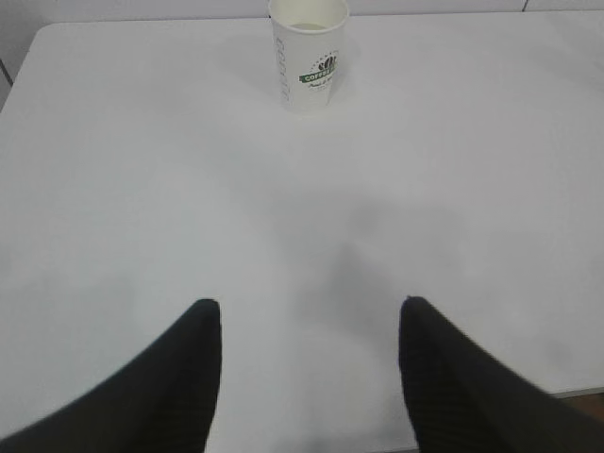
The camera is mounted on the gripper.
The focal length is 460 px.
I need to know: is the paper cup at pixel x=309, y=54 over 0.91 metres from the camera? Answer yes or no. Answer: no
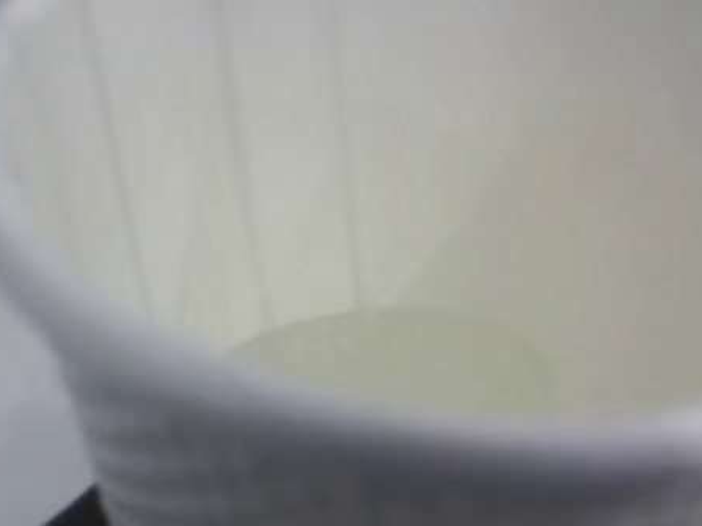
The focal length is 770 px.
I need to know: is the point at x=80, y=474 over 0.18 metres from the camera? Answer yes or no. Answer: yes
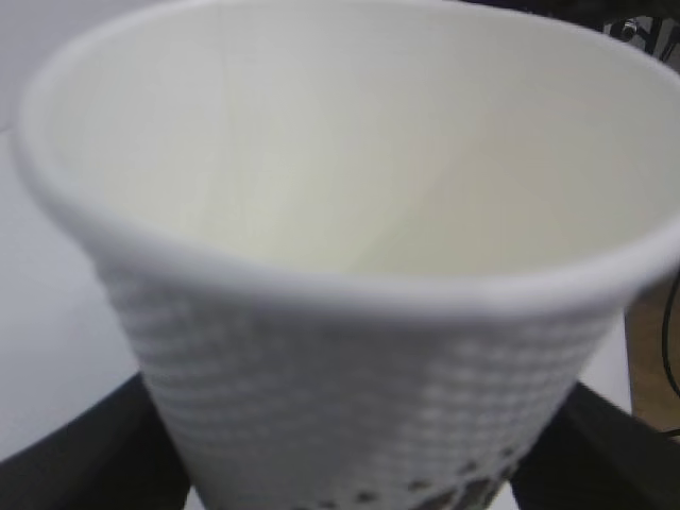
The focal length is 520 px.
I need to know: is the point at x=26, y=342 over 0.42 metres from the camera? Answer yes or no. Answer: no
